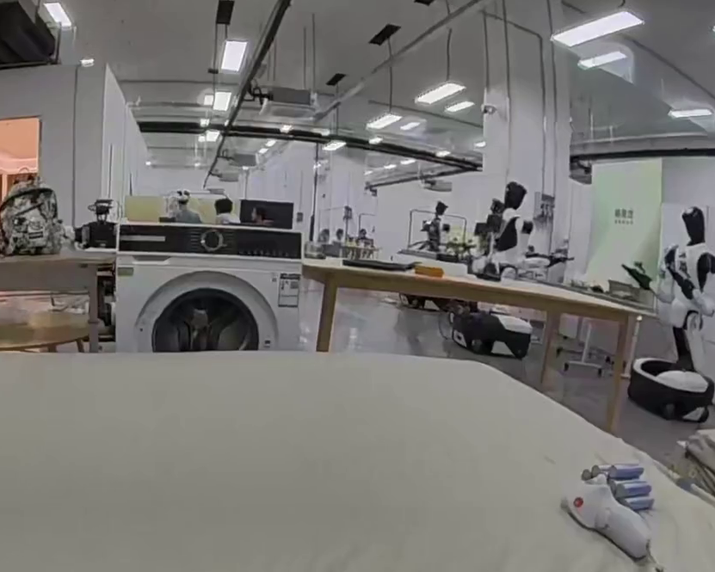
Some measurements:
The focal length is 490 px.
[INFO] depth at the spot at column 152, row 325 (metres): 1.43
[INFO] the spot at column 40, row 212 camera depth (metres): 1.45
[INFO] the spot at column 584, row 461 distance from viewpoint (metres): 0.69
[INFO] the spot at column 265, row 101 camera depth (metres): 8.48
